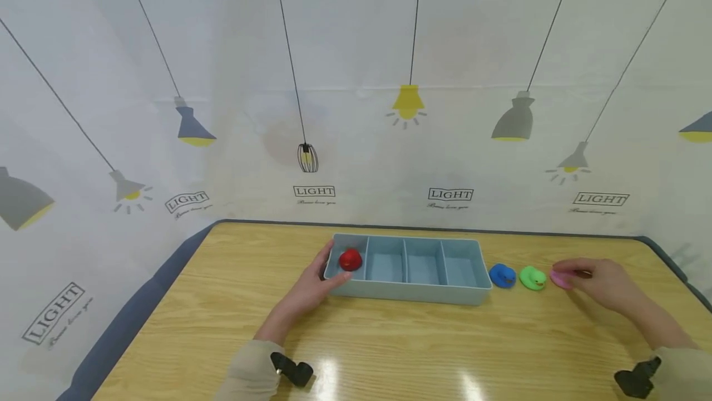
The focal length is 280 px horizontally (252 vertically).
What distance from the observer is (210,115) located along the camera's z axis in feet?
1.629

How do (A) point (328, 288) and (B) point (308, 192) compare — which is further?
(B) point (308, 192)

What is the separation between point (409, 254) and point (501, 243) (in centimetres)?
22.0

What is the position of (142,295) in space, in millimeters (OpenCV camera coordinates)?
(-413, 204, 541)

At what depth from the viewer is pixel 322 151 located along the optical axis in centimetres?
54.8

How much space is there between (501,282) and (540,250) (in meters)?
0.170

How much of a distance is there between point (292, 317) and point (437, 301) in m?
0.263

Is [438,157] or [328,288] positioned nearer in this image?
[328,288]

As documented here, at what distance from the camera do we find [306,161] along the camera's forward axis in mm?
564

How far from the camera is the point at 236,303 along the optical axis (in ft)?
1.760

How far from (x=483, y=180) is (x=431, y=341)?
13.63 inches

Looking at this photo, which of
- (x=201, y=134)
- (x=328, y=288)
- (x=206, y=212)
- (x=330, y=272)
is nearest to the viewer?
(x=328, y=288)

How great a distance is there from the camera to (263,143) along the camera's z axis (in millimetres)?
543

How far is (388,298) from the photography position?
0.523 m

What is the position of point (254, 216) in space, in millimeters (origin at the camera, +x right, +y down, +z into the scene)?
(-248, 42, 689)

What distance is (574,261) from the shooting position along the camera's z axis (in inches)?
19.27

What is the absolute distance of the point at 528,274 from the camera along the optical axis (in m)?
0.517

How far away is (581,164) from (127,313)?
0.893 meters

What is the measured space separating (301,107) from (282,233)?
13.53 inches

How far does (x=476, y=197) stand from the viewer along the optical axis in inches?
23.17

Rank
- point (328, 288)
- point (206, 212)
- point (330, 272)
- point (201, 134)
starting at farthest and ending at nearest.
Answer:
1. point (206, 212)
2. point (330, 272)
3. point (201, 134)
4. point (328, 288)

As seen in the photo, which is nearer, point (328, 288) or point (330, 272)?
point (328, 288)

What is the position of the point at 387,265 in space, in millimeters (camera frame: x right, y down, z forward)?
(67, 150, 584)
